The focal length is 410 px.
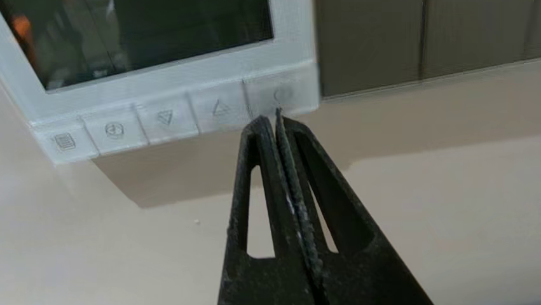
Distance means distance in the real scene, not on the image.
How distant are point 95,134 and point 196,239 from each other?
102 mm

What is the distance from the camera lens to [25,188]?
175mm

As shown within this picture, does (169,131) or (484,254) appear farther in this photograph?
(484,254)

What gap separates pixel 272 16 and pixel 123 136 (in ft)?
0.182

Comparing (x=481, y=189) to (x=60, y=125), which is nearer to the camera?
(x=60, y=125)

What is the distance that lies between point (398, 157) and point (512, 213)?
0.252 feet

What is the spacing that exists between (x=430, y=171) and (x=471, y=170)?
19mm

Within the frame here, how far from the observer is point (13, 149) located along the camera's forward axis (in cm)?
16.2

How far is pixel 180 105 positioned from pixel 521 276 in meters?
0.226

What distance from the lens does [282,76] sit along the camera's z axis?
114 millimetres

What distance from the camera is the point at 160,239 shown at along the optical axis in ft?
0.669

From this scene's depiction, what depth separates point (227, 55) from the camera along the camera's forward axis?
0.108 m

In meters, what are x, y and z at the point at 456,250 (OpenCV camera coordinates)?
(0.095, 0.051, 0.224)

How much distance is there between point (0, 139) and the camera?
158mm

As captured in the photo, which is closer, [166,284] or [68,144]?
[68,144]

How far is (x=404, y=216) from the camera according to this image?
202 millimetres

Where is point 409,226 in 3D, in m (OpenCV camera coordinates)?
(0.066, 0.036, 0.207)

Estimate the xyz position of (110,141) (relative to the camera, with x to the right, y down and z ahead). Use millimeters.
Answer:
(-49, -3, 119)

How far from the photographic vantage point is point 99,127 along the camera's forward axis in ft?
0.380

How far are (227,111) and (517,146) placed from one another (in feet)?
0.441

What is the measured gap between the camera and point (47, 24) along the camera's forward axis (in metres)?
0.096
